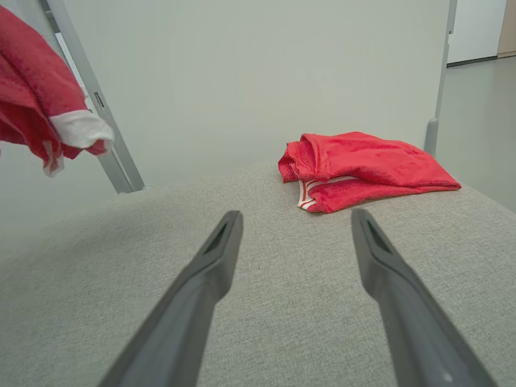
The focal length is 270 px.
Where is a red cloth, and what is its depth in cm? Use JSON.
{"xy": [368, 167], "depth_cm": 33.9}
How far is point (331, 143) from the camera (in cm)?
40.4
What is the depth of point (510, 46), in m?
2.968
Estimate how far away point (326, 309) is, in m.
0.220
